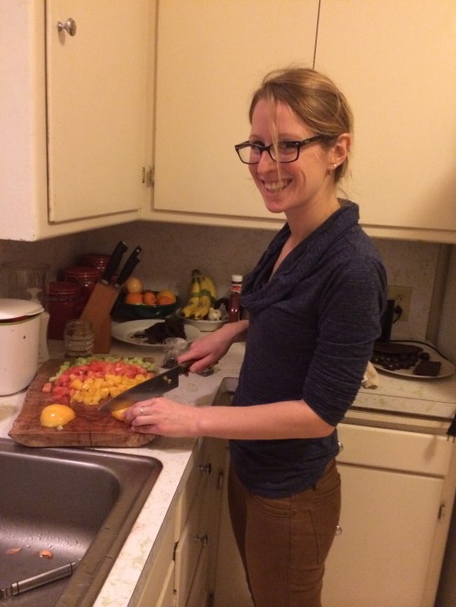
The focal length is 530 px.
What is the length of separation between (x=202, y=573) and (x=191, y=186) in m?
1.07

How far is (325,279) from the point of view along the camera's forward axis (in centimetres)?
83

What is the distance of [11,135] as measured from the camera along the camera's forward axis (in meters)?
0.92

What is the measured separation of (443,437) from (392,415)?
14 centimetres

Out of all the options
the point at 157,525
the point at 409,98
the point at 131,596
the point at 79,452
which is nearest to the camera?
the point at 131,596

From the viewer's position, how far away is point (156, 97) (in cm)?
149

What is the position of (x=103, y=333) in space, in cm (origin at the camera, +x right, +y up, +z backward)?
(-34, -8, -144)

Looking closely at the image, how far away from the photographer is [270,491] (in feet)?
3.32

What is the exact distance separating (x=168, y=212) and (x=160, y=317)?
37cm

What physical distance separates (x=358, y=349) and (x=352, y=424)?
0.68m

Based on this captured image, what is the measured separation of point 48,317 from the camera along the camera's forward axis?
1.31m

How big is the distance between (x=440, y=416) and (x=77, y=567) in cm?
101

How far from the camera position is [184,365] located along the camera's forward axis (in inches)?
47.8

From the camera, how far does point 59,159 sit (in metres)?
1.01

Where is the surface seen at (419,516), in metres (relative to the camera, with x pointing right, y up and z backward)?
(0.52, -0.58, -1.44)

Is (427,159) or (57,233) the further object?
(427,159)

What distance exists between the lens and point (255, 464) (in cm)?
103

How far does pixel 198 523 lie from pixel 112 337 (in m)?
0.61

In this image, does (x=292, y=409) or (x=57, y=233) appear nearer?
(x=292, y=409)

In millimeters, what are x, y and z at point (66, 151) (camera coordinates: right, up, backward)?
(-317, 297, -1029)

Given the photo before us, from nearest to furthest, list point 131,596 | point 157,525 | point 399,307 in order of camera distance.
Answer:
point 131,596
point 157,525
point 399,307

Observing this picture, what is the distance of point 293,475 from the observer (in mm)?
1000

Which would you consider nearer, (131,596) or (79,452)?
(131,596)
